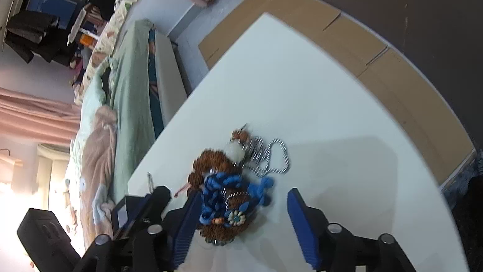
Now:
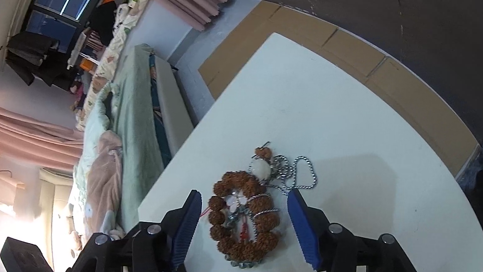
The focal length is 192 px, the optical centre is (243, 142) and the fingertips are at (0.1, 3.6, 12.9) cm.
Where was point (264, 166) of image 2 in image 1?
[238, 150]
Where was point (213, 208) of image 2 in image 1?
[192, 184]
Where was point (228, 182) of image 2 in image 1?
[206, 161]
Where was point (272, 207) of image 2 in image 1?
[246, 189]
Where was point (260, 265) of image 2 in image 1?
[233, 244]
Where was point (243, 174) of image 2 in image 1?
[219, 155]
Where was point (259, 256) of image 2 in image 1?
[229, 236]
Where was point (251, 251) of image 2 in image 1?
[222, 231]
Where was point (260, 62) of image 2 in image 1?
[247, 44]
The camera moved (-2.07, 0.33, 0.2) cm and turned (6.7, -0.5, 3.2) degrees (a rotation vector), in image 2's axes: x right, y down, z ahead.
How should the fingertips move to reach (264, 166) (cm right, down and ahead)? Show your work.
Same point in image 1: (238, 150)
Lens distortion: small
Corrected for the turn = (238, 150) rotated by (-6.7, 0.5, -3.2) degrees = (241, 173)
Disparity in x = 241 − 264 = -23 px
Pixels from centre = 241 − 243 = -2 px
Depth = (focal length × move right − pixels from centre × move ahead) ÷ disparity = (192 × (-2.07) − (-2) × 0.2) ÷ (-23) = (-397.44 − (-0.4)) ÷ (-23) = -397.04 ÷ (-23) = 17.3 cm
Right of the camera = (x − centre x) × depth ÷ focal length = (264 − 243) × 17.3 ÷ 192 = 1.9 cm
Down from the camera = (y − centre y) × depth ÷ focal length = (166 − 142) × 17.3 ÷ 192 = 2.2 cm
From the fingertips = (right, down, depth) − fingertips = (1.9, 2.2, 17.3) − (0.1, 3.6, 12.9) = (1.8, -1.4, 4.4) cm
Between the fingers? no
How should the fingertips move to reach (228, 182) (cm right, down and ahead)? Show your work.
Same point in image 1: (206, 161)
Lens distortion: small
Corrected for the turn = (206, 161) rotated by (-6.7, 0.5, -3.2) degrees = (209, 186)
Disparity in x = 209 − 228 = -19 px
Pixels from centre = 209 − 243 = -34 px
Depth = (focal length × move right − pixels from centre × move ahead) ÷ disparity = (192 × (-2.07) − (-34) × 0.2) ÷ (-19) = (-397.44 − (-6.8)) ÷ (-19) = -390.64 ÷ (-19) = 20.6 cm
Right of the camera = (x − centre x) × depth ÷ focal length = (228 − 243) × 20.6 ÷ 192 = -1.6 cm
Down from the camera = (y − centre y) × depth ÷ focal length = (182 − 142) × 20.6 ÷ 192 = 4.3 cm
From the fingertips = (right, down, depth) − fingertips = (-1.6, 4.3, 20.6) − (0.1, 3.6, 12.9) = (-1.7, 0.7, 7.7) cm
Between the fingers? no
